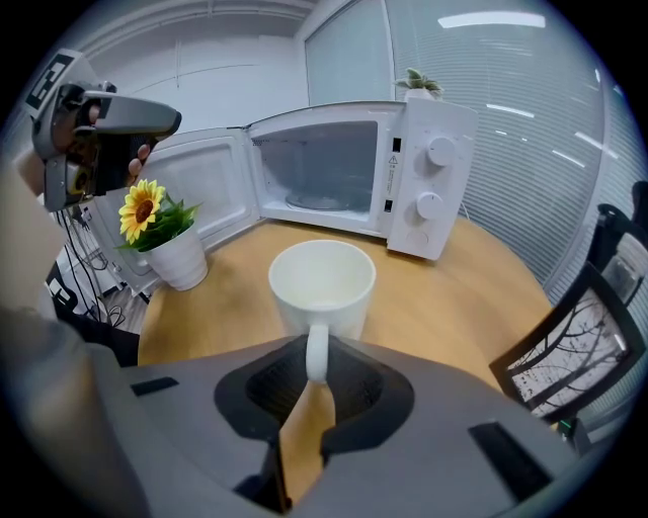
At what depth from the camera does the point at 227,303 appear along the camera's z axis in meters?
0.201

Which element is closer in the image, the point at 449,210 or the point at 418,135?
the point at 418,135

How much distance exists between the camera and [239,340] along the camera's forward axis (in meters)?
0.158

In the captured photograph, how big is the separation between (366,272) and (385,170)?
0.197m

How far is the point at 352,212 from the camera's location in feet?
1.066

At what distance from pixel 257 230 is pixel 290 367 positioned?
14.60 inches

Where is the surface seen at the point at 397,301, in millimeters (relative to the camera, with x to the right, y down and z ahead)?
(104, 58, 196)

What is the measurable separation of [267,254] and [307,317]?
22.0 cm

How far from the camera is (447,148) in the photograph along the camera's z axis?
132 mm

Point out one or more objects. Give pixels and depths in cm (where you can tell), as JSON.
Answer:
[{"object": "microwave", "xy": [425, 173], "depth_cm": 17.0}, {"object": "white cup", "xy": [321, 285], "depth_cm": 14.8}, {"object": "white pot", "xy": [168, 247]}]

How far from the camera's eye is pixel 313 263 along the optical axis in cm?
14.4

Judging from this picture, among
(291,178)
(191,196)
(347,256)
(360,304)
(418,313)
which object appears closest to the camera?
(360,304)

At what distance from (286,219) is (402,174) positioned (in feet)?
0.918

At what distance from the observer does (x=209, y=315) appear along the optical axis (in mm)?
183

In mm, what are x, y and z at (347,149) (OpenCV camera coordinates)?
(84, -367, 436)

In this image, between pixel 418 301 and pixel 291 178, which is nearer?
pixel 418 301

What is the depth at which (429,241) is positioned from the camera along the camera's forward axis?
221mm

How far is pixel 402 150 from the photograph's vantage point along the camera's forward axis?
0.189 meters
